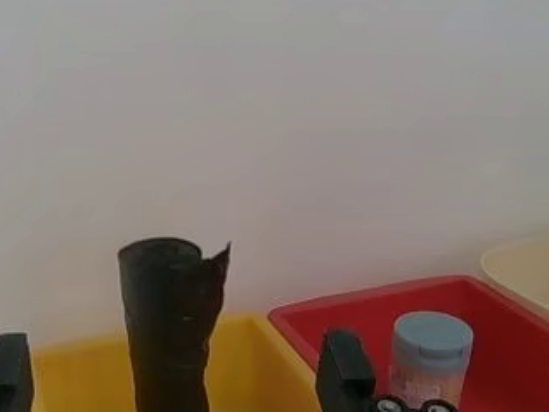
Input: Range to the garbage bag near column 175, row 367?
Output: 382mm
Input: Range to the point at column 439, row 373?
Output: 449mm
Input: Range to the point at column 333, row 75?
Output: 550mm
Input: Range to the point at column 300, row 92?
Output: 544mm
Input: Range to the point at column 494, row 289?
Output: 553mm
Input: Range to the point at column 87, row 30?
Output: 467mm
